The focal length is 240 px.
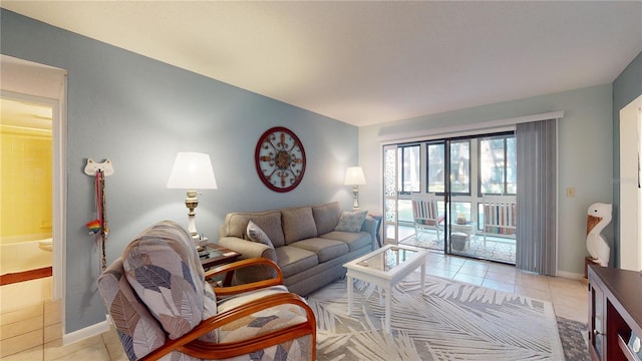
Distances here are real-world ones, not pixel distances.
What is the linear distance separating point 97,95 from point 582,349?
4185 mm

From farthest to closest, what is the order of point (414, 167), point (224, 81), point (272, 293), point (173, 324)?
point (414, 167)
point (224, 81)
point (272, 293)
point (173, 324)

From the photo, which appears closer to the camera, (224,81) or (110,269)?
(110,269)

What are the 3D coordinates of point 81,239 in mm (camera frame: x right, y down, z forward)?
(-1901, 466, 1918)

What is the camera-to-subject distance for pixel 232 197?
9.52 ft

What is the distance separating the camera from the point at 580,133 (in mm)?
2998

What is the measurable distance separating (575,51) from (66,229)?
447 cm

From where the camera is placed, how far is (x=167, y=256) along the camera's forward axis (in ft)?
3.52

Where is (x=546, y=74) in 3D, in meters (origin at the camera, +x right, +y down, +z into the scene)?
(2.42, -1.14, 2.60)

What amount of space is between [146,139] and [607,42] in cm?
405

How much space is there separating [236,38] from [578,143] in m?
4.10

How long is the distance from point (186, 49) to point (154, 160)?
3.45ft

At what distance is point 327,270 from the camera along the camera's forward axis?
9.13ft

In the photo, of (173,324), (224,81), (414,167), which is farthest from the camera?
(414,167)

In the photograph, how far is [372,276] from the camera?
211 centimetres

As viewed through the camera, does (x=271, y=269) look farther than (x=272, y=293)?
Yes

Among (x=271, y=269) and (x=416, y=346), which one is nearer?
(x=416, y=346)

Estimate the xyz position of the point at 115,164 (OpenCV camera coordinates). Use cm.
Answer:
(-176, -13, 207)

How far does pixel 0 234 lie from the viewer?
10.9ft

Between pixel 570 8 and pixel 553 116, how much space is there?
78.4 inches

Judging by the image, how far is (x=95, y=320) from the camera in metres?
1.98

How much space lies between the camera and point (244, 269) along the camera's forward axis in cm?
227

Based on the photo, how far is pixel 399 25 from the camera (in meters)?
1.77
